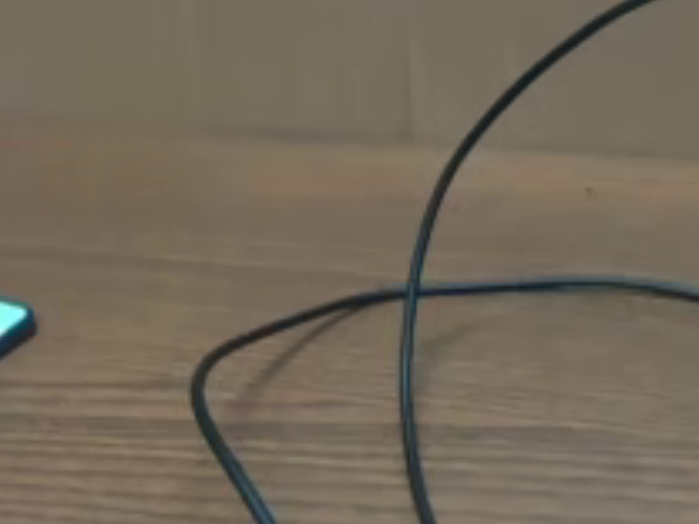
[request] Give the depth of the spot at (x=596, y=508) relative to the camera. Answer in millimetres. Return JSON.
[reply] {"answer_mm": 371}
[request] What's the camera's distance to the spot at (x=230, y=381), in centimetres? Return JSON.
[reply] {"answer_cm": 45.4}
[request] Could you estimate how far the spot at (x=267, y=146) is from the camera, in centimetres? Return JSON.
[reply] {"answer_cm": 66.6}
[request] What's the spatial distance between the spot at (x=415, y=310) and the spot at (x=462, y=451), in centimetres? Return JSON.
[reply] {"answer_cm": 9.8}
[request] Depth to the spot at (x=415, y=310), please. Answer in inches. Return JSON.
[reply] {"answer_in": 19.2}
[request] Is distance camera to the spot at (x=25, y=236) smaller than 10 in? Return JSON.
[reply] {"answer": false}
